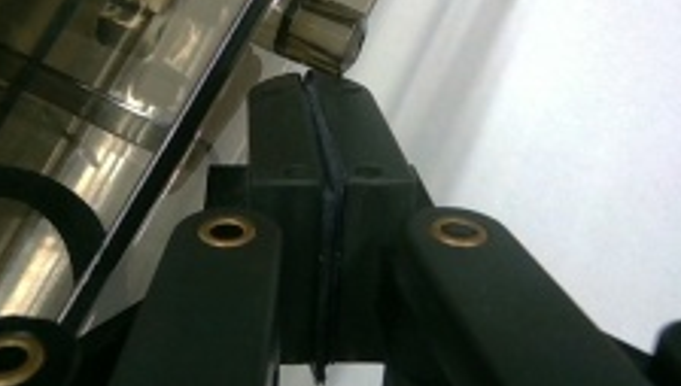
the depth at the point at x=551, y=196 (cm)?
I'd say 14.7 cm.
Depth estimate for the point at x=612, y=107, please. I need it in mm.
Maybe 153 mm.
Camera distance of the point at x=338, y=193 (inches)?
I'd estimate 3.3 in.
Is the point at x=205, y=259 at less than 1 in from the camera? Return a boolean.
false
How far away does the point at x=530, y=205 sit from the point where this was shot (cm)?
Close to 14.6 cm.
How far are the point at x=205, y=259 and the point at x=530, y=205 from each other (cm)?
Somewhere around 9.3 cm.
